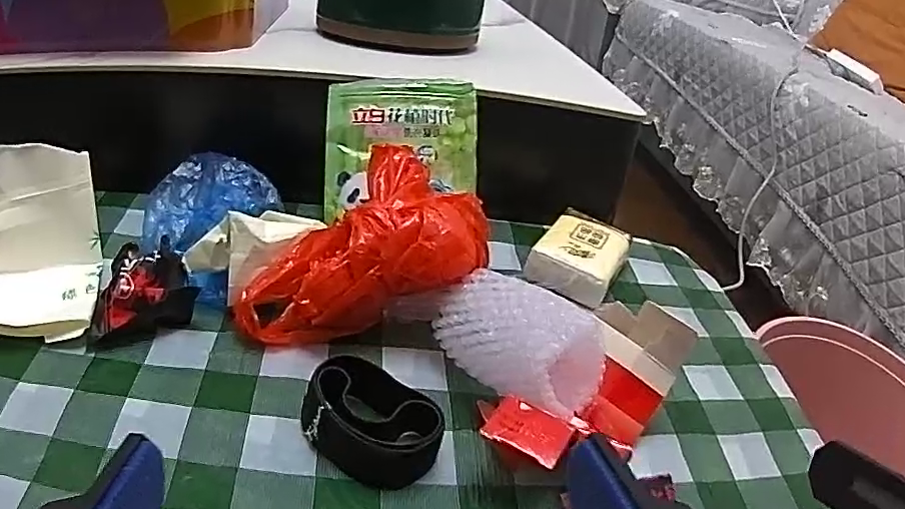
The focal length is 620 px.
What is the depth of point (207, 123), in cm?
41.0
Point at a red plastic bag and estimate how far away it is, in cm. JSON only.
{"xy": [409, 240], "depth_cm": 29.3}
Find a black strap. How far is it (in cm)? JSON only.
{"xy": [365, 421], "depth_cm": 25.0}
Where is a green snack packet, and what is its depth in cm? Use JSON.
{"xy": [431, 118], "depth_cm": 38.8}
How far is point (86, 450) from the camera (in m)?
0.242
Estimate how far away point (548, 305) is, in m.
0.260
